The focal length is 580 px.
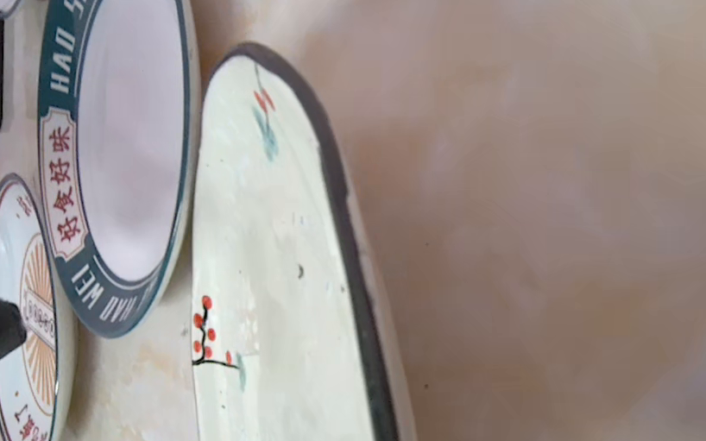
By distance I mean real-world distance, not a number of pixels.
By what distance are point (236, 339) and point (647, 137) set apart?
0.469 ft

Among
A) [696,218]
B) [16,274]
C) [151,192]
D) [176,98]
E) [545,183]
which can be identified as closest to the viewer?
[696,218]

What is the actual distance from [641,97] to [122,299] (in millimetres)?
264

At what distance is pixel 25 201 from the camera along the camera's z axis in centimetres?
44.5

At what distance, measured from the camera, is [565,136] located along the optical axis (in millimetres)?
135

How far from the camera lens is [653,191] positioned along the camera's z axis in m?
0.119

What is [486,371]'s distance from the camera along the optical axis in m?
0.152

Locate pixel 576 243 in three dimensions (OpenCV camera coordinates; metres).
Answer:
(0.053, 0.005, 0.132)

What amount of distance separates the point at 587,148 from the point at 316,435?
9.4 cm

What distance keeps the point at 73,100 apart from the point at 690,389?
35.8 cm

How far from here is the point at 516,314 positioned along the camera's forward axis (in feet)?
0.475

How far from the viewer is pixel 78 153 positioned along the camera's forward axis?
0.365 meters

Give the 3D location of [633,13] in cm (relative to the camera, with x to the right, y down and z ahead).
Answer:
(6.1, -4.2, 12.3)

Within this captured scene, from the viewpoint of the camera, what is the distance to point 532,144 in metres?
0.141

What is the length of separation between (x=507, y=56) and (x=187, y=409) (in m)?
0.221

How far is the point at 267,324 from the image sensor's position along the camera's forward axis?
18.0cm

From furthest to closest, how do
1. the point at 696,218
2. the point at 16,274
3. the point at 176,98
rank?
1. the point at 16,274
2. the point at 176,98
3. the point at 696,218

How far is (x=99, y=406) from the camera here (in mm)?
377

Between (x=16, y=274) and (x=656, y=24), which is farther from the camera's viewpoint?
(x=16, y=274)

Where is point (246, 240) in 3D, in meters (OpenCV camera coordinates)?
(-0.034, 0.007, 0.191)

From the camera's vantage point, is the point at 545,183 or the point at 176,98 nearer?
the point at 545,183

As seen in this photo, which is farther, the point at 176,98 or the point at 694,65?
the point at 176,98
